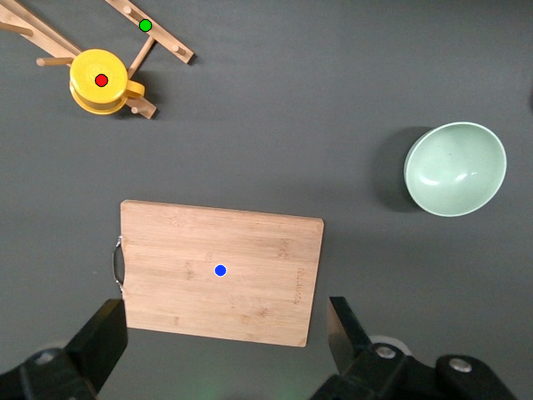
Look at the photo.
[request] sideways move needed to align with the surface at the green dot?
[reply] 5.1 in to the left.
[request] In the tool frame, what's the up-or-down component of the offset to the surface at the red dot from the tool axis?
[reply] 6.8 in up.
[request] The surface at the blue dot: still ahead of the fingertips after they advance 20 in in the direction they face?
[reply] Nope.
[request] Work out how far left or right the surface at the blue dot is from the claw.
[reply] 1.5 in to the left.
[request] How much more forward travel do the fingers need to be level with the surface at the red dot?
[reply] 10.9 in.
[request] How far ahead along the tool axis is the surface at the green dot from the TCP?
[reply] 12.7 in.
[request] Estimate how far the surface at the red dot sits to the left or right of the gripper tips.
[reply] 6.8 in to the left.
